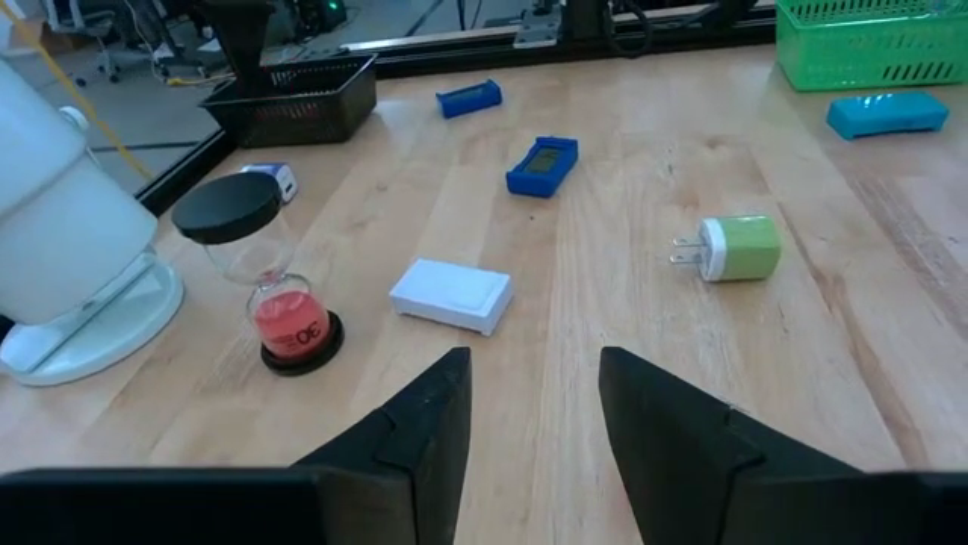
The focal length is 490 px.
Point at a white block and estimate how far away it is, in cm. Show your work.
Position in the image: (451, 294)
Opposite edges: (401, 279), (505, 307)
Size in pixels = √((505 - 401)² + (307 - 279)²) = 108 px
Real size ≈ 6.2 cm
Depth = focal length · real size / size in pixels = 490 · 6.2 / 108 = 28.1 cm
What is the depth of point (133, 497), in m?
0.04
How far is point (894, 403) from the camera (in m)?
0.20
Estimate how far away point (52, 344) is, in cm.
28.7
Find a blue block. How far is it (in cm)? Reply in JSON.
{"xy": [896, 112], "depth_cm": 34.3}
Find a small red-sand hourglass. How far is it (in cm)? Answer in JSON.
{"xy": [227, 217], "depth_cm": 20.0}
